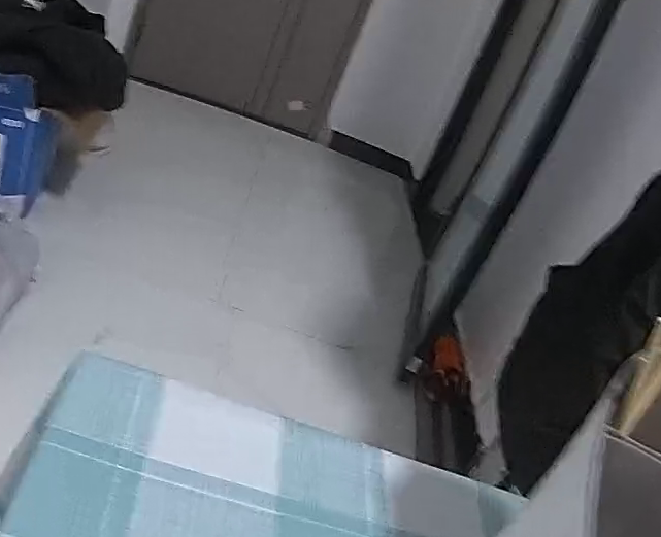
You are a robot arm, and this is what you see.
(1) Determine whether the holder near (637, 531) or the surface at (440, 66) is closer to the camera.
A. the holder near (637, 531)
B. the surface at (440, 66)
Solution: A
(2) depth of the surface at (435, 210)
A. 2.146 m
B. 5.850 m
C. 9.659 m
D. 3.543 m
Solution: A
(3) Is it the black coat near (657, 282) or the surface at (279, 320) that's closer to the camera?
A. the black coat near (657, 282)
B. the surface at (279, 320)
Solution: A
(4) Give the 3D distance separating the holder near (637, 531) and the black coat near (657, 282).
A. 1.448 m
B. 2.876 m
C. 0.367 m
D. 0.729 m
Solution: C
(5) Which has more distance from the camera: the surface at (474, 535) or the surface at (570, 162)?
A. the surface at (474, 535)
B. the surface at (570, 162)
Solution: B
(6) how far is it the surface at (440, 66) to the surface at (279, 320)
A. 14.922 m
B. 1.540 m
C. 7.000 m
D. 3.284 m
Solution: B
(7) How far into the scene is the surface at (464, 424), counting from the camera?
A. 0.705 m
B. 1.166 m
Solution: B
